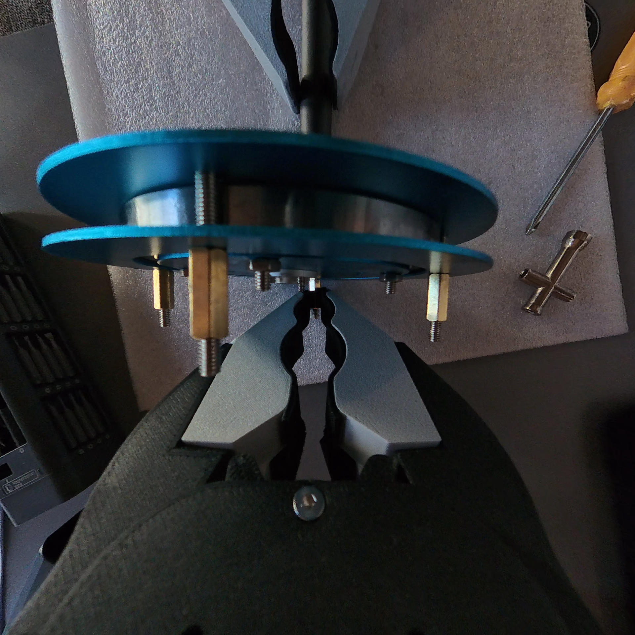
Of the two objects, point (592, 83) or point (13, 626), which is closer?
point (13, 626)

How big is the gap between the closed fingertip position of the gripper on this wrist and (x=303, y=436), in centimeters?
8.6

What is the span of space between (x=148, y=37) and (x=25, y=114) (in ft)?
0.286

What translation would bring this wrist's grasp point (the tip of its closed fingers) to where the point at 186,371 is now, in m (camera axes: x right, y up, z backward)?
(-0.078, -0.047, -0.007)

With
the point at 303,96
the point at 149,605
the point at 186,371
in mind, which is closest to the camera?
the point at 149,605

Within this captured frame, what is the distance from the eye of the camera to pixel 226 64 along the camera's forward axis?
0.483 ft

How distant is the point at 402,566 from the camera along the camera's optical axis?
4.3 centimetres

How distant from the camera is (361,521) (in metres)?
0.048

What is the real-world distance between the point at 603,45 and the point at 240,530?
0.264 meters

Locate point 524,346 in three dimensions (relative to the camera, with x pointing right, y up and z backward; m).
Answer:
(0.116, -0.016, -0.149)

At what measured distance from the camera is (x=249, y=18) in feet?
0.343

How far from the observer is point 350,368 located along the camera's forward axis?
0.085 m

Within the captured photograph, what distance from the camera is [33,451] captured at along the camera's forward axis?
126 millimetres

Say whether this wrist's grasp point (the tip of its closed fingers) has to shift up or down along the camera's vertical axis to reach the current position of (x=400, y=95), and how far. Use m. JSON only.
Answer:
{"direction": "up", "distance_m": 0.106}

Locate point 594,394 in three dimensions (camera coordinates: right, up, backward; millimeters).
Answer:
(156, -43, -150)

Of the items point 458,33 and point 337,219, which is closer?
point 337,219

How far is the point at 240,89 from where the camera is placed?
0.148 m

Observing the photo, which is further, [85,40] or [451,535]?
[85,40]

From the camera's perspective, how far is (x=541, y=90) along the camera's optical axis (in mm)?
141

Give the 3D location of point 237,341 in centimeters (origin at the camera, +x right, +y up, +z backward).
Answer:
(-2.9, -0.9, -9.7)

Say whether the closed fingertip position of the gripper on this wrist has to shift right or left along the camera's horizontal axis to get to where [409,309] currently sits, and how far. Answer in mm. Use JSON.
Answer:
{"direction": "right", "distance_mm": 53}

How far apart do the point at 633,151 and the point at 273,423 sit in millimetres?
229

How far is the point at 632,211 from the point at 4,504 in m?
0.356

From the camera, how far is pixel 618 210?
14.6 centimetres

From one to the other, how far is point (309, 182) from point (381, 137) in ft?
0.409

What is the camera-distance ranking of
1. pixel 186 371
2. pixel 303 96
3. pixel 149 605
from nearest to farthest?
pixel 149 605
pixel 303 96
pixel 186 371

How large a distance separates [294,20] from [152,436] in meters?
0.208
